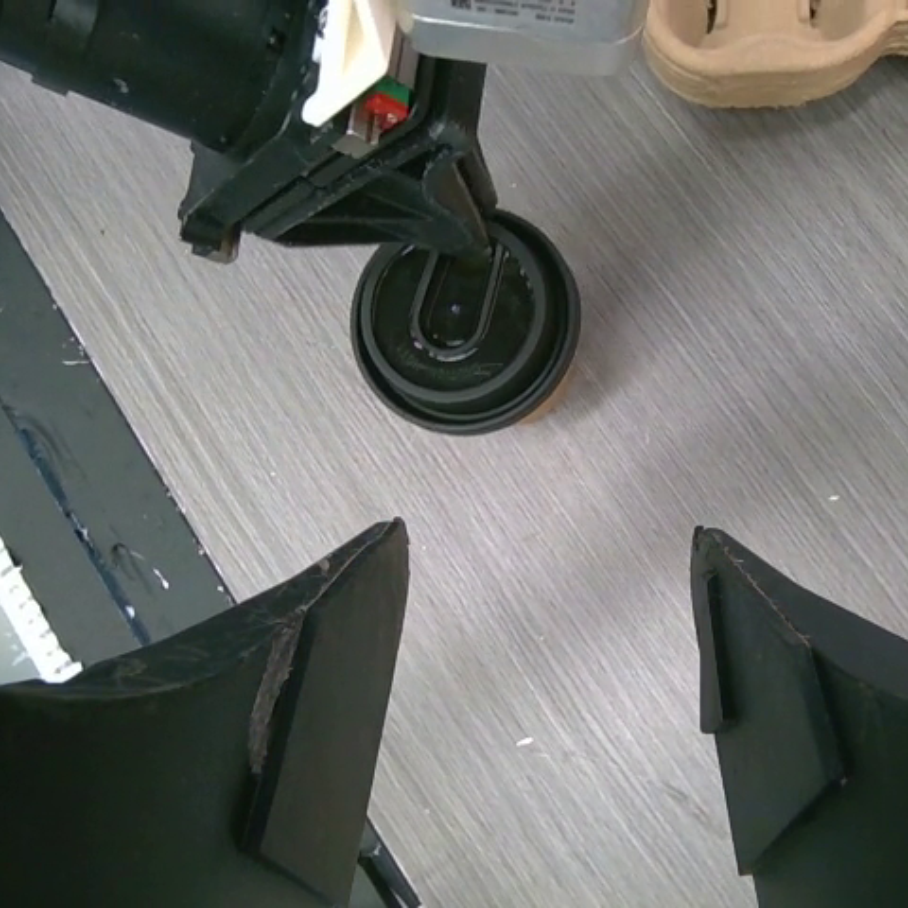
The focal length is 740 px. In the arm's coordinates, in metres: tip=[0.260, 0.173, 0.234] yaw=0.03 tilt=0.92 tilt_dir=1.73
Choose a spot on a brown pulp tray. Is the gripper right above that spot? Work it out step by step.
Brown pulp tray: at (721, 52)
Where the gripper would land: (623, 506)
Offset right in the image ≈ 0.044 m
Offset up in the image ≈ 0.185 m
Image right, in the arm's axes = (cos(yaw), sin(yaw)) = (cos(0.03), sin(0.03)) = (1.000, 0.030)
Image up, in the arm's axes = (-sin(yaw), cos(yaw)) = (-0.030, 1.000)
Move = offset right × image right + offset up × image up = 0.044 × (1.000, 0.030) + 0.185 × (-0.030, 1.000) = (0.038, 0.186) m
Goal = tip + move = (0.260, 0.173) + (0.038, 0.186) = (0.298, 0.359) m
Length of the move = √(0.038² + 0.186²) = 0.190 m
Lined up (within 0.02 m)? 0.190 ≥ 0.02, so no
